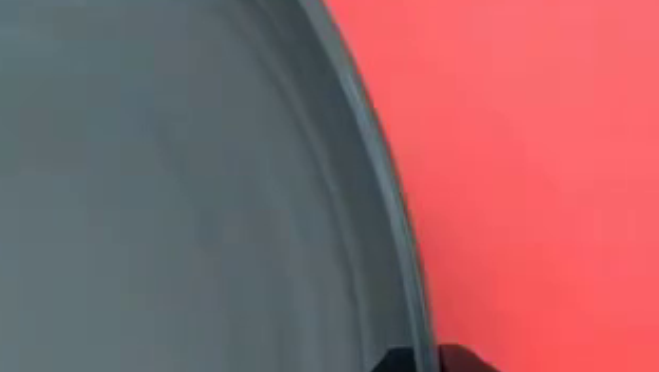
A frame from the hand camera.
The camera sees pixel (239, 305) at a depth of 14.4 cm.
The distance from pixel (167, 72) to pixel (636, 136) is 14.5 cm.
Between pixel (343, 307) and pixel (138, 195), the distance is 5.4 cm.
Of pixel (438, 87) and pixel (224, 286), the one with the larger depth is pixel (438, 87).
